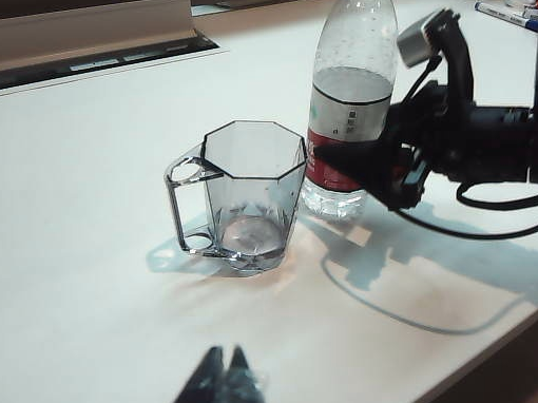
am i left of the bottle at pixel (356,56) Yes
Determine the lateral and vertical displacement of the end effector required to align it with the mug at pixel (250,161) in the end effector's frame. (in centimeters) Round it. Left by 1 cm, down by 10 cm
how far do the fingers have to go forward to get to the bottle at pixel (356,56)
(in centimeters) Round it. 29 cm
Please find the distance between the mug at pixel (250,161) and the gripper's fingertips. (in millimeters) 293 mm
